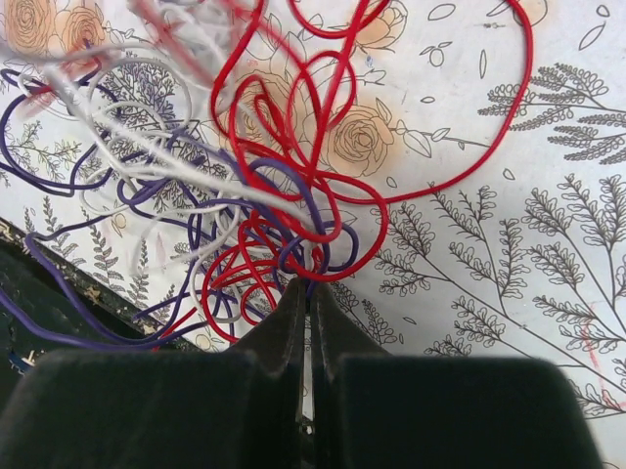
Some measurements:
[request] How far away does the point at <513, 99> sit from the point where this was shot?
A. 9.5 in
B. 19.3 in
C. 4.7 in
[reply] C
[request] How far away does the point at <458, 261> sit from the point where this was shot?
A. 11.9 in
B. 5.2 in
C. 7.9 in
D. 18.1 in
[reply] B
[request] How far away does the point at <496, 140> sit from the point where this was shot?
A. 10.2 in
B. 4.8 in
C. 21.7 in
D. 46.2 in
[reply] B
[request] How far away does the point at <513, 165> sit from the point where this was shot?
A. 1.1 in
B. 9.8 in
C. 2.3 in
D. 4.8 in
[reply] D
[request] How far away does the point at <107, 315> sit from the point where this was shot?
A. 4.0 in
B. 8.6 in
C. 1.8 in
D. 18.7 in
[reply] B
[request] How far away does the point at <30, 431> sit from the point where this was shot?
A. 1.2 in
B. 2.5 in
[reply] A
